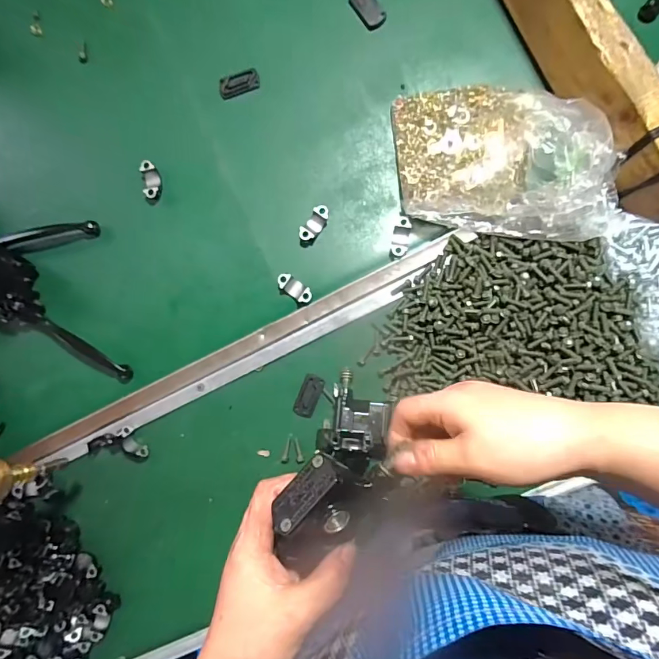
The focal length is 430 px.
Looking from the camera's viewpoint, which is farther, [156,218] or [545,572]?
[156,218]

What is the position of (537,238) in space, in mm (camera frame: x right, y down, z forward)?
(212, -93, 443)

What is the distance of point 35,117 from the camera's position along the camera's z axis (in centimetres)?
55.9

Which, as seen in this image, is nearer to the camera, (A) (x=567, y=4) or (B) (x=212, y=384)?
(A) (x=567, y=4)

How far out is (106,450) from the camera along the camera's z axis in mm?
535

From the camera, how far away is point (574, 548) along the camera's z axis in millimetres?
189

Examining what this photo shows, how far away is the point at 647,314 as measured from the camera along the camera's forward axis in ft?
1.418

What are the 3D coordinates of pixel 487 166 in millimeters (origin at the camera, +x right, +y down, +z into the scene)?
(163, -168, 447)

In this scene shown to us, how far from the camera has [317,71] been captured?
0.506m

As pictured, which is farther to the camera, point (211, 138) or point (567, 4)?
point (211, 138)

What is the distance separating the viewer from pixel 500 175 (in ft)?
1.468

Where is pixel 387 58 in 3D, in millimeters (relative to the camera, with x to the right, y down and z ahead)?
(66, -311, 499)

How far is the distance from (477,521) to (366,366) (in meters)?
0.198

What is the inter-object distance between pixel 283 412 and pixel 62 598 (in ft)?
1.152

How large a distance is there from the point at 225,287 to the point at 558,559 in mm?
422

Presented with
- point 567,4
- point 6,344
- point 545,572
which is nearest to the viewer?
point 545,572

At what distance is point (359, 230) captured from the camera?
0.504m

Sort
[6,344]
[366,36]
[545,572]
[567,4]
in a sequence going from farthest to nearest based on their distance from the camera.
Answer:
[6,344] > [366,36] > [567,4] > [545,572]

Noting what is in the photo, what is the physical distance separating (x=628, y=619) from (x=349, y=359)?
1.198 feet

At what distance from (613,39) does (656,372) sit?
1.022 feet

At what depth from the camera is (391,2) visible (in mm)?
490

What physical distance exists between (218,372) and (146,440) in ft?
0.408

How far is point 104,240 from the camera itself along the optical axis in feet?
1.767
